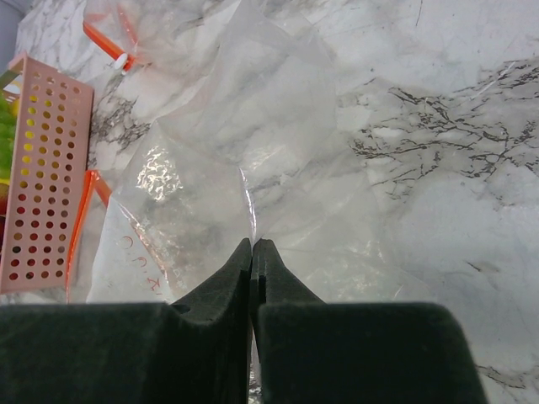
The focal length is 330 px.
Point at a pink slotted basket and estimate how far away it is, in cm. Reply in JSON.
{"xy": [55, 101], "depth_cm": 40.8}
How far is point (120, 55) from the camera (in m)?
0.274
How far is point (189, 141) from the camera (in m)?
0.311
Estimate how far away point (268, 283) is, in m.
0.092
